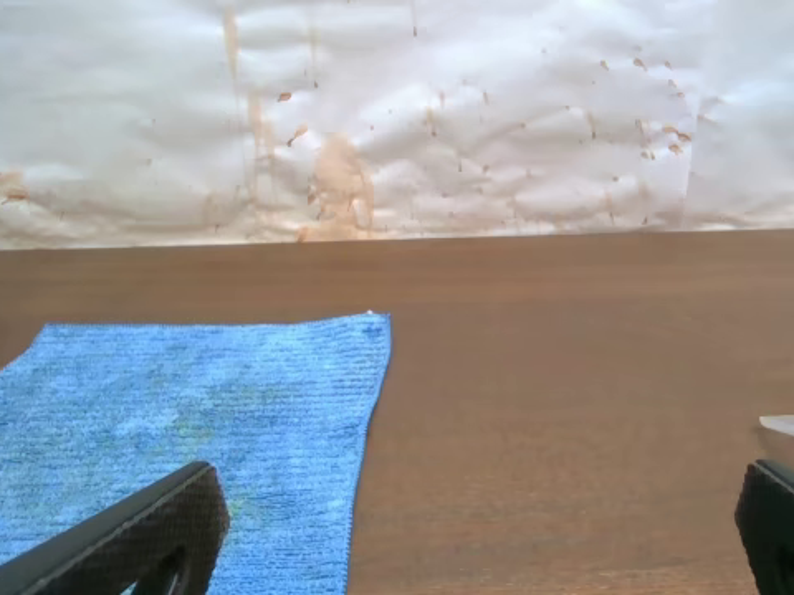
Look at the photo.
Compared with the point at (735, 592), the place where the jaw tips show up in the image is higher.
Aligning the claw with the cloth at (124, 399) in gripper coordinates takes 26 cm to the left and 16 cm down.
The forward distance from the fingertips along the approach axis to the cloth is 22 cm.
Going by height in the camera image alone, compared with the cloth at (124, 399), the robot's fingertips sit lower.
